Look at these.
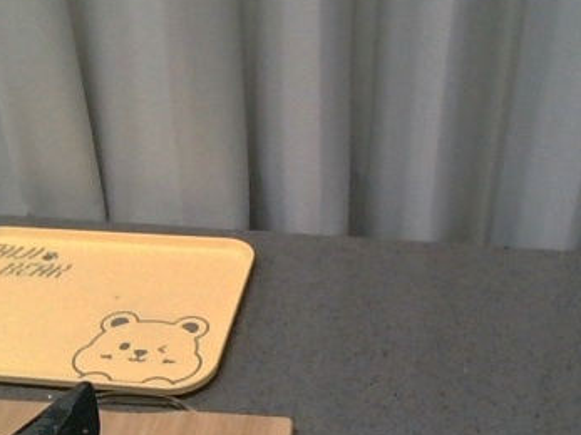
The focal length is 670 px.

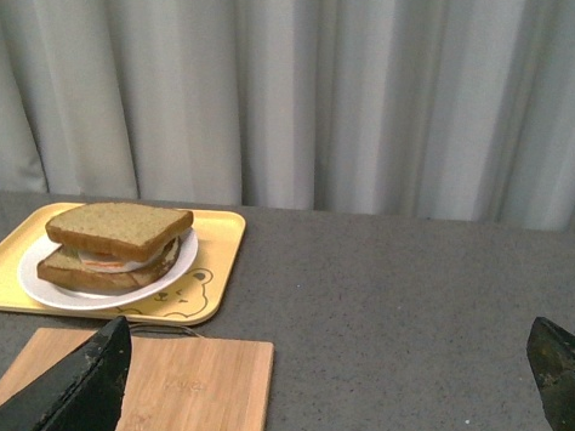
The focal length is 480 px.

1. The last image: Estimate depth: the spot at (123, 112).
68.9 centimeters.
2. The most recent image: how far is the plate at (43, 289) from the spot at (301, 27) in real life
43.2 centimeters.
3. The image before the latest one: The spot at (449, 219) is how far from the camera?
72.3 centimeters.
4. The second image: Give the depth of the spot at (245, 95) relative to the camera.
67.5 centimeters.
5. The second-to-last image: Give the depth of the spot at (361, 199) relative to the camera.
74.2 centimeters.
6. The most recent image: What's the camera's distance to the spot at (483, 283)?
57.4 centimeters.
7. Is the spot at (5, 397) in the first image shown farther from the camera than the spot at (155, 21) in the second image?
No.
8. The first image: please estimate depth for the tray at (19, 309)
60.9 centimeters.
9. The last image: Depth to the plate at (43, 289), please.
51.8 centimeters.
